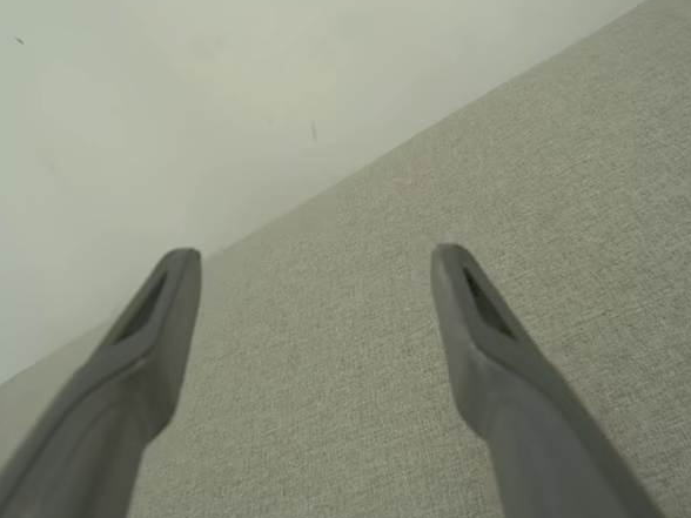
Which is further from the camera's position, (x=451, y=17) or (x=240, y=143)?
(x=240, y=143)

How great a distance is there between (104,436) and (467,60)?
1.810 feet

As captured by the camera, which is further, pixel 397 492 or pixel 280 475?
pixel 280 475

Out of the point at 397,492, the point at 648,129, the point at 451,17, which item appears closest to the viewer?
the point at 397,492

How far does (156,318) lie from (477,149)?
0.994 feet

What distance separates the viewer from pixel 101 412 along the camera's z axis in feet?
0.249

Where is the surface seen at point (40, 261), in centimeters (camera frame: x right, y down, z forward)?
(-37.7, 0.3, 70.4)

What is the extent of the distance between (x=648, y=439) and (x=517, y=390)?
0.422 ft

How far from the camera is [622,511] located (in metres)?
0.064

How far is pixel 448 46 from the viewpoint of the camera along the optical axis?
55.3 centimetres

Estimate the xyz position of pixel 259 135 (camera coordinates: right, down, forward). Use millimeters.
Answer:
(-92, -131, 607)

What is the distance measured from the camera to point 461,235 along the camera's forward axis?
0.303m

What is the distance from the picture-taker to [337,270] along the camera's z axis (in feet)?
1.146

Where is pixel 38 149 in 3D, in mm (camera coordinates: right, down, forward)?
(-337, -120, 623)

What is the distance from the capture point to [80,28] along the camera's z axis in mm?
551

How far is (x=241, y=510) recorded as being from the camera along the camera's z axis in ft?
0.840

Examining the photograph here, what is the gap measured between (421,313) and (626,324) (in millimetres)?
93

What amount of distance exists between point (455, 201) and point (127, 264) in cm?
49.9

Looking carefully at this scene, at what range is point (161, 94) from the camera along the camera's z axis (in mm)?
585

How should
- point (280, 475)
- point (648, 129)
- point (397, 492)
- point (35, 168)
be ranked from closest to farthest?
point (397, 492) → point (280, 475) → point (648, 129) → point (35, 168)

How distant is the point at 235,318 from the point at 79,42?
36.4cm

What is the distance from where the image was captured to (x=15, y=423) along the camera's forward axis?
1.546 feet

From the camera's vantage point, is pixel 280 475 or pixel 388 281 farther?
pixel 388 281
